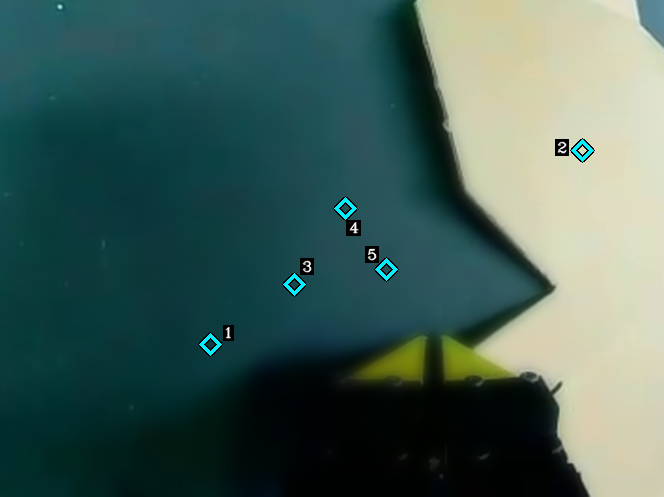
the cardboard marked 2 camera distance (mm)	133
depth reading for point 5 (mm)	104
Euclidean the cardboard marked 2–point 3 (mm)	125
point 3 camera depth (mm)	96
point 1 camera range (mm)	89
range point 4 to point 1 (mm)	48
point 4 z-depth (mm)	102
